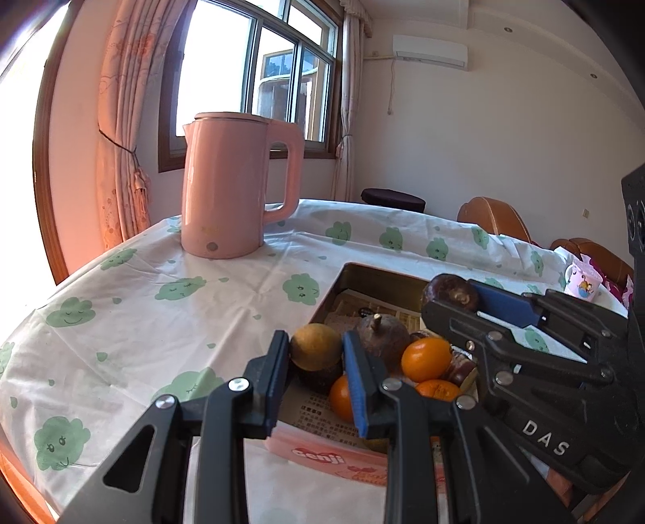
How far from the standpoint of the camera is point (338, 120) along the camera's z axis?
2.02 m

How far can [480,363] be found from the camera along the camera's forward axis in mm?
80

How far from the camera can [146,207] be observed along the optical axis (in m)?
0.70

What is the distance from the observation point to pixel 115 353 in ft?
0.53

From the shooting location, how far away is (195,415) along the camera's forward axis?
2.58 inches

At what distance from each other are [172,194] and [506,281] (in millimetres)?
1206

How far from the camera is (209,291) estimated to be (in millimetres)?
271

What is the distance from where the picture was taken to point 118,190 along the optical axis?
1.929 ft

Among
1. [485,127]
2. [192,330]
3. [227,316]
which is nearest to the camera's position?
[192,330]

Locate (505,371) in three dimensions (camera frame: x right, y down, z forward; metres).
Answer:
(0.067, 0.034, 0.063)

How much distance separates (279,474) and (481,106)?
2.86 metres

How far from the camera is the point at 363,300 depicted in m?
0.28

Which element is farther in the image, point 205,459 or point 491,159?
point 491,159

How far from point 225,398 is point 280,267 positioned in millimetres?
276

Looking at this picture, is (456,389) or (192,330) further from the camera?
(192,330)

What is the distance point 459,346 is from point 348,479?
10.3 cm

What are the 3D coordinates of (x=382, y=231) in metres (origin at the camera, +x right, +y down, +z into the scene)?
(0.121, -0.081, 0.433)

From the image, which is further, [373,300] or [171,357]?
[373,300]

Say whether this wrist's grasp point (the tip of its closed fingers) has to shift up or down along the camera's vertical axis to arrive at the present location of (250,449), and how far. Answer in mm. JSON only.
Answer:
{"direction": "down", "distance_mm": 75}

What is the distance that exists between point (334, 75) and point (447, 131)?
4.031 ft

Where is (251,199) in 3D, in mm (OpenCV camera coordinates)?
(-95, -113, 345)

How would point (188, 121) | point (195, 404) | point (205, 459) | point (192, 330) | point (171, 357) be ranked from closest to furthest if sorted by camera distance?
point (205, 459), point (195, 404), point (171, 357), point (192, 330), point (188, 121)

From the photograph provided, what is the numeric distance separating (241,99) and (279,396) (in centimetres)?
156.4

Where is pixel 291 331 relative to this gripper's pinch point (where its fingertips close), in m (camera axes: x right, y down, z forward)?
(-0.022, 0.017, 0.099)

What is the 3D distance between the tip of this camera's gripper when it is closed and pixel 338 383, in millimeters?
43

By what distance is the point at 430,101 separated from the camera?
5.962ft

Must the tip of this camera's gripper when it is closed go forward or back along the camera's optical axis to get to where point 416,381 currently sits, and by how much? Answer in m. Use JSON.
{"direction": "forward", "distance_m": 0.026}
